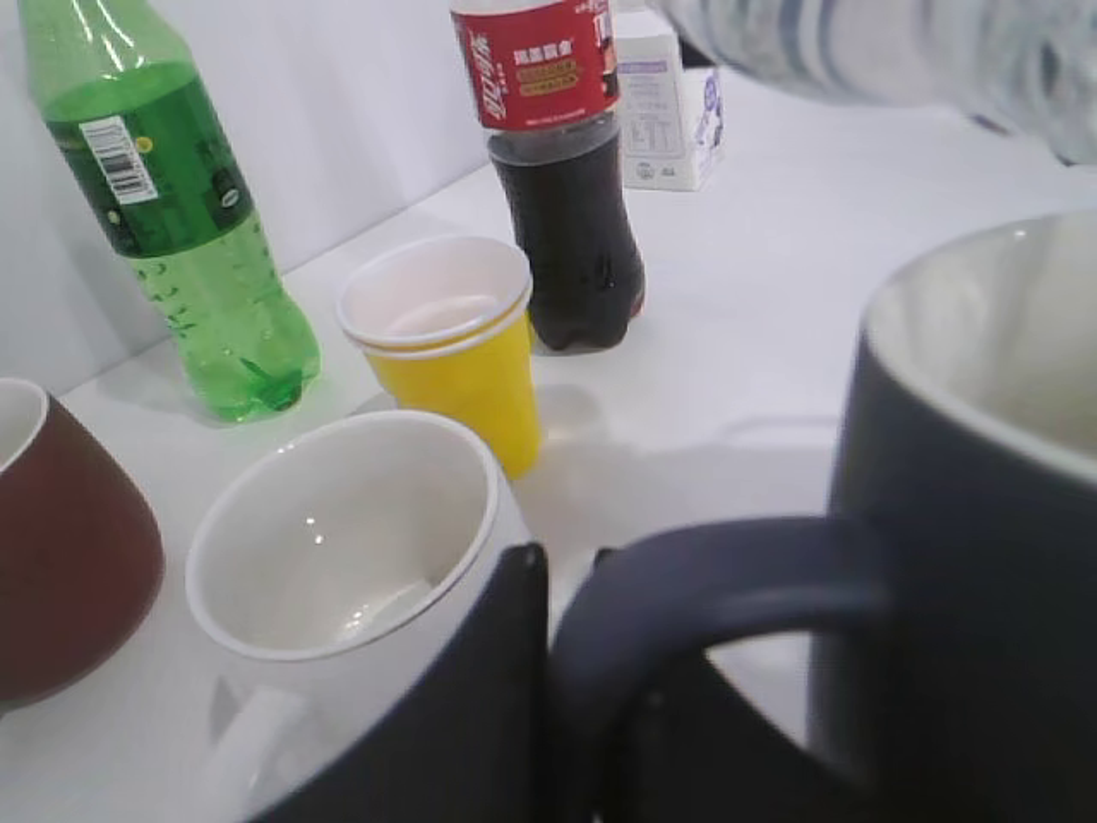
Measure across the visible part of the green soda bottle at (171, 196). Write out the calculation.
Physical size ≈ 5.9 cm
Edge pixels: (102, 227), (237, 168)
Size in the image = sqrt((237 - 102)^2 + (227 - 168)^2) = 147 px
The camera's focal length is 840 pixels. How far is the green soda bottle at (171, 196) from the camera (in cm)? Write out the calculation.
Depth = focal length * physical size / size in the image = 840 * 5.9 / 147 = 33.7 cm
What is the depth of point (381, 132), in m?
0.546
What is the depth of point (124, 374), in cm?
46.9
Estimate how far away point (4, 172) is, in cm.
41.0
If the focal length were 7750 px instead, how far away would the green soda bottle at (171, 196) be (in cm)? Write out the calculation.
Depth = focal length * physical size / size in the image = 7750 * 5.9 / 147 = 311.1 cm
